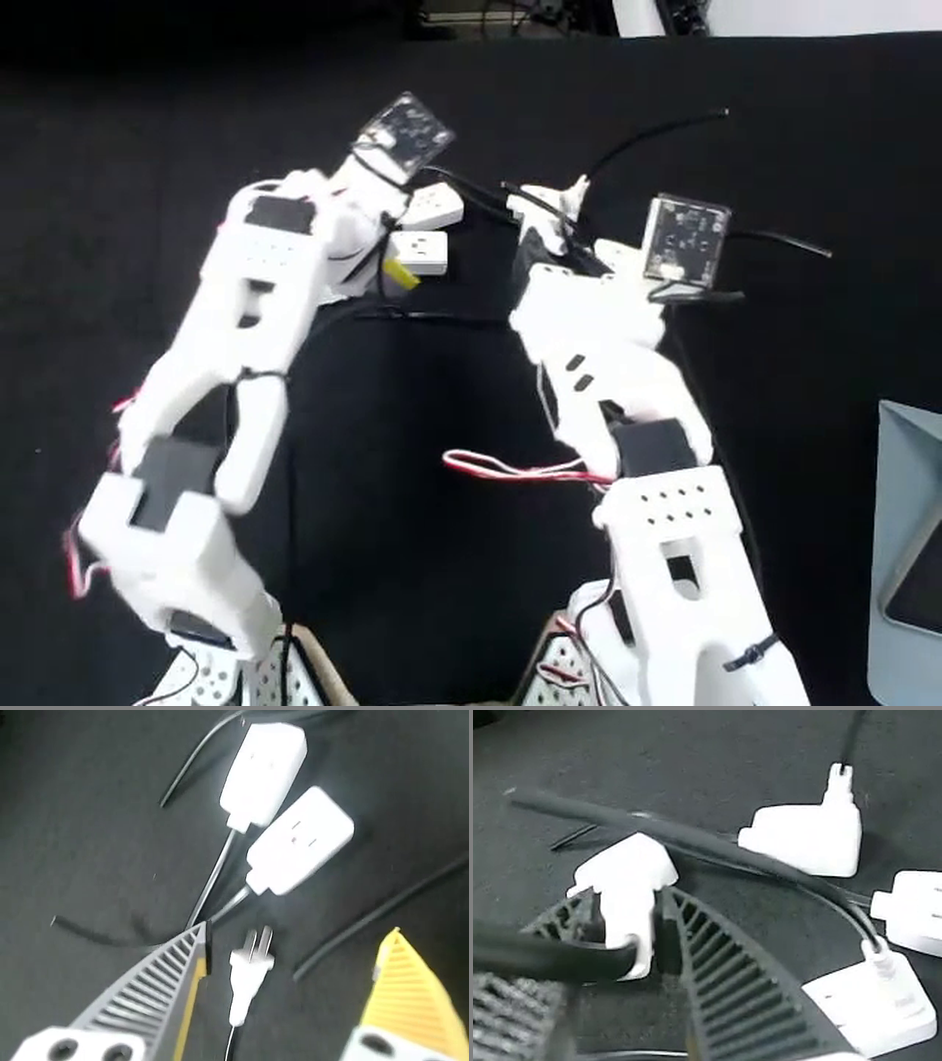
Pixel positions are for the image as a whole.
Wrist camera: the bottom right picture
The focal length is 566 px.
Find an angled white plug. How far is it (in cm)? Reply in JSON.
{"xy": [809, 835], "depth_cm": 25.3}
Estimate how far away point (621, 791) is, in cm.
35.4
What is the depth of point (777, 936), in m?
0.255
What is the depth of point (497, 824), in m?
0.383
